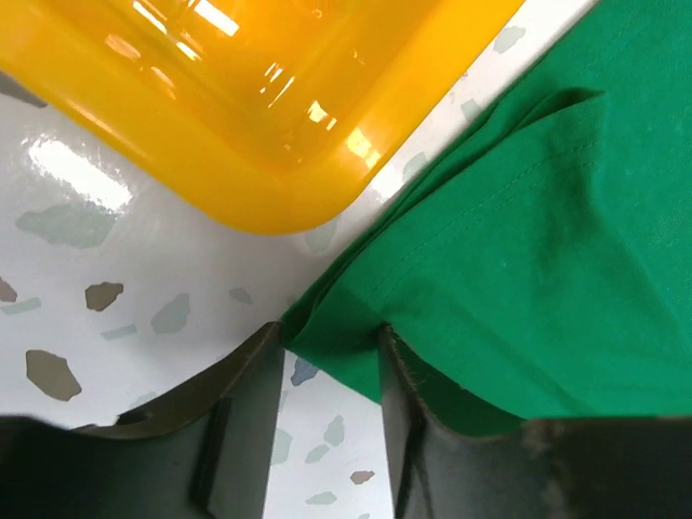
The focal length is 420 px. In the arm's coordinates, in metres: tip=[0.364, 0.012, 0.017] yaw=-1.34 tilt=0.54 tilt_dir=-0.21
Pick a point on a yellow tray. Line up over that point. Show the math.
Yellow tray: at (265, 108)
Where the gripper would land: (329, 331)
Error right in the image ≈ -0.018 m
Error up in the image ≈ 0.074 m
Image right, in the arm's axes = (cos(yaw), sin(yaw)) = (cos(-1.34), sin(-1.34)) = (0.229, -0.973)
Image up, in the arm's axes = (-sin(yaw), cos(yaw)) = (0.973, 0.229)
Move = error right × image right + error up × image up = -0.018 × (0.229, -0.973) + 0.074 × (0.973, 0.229) = (0.068, 0.034) m
Goal = tip + move = (0.364, 0.012) + (0.068, 0.034) = (0.432, 0.046) m
Length of the move = √(0.068² + 0.034²) = 0.076 m
Already lined up (within 0.02 m)? 0.076 ≥ 0.02, so no
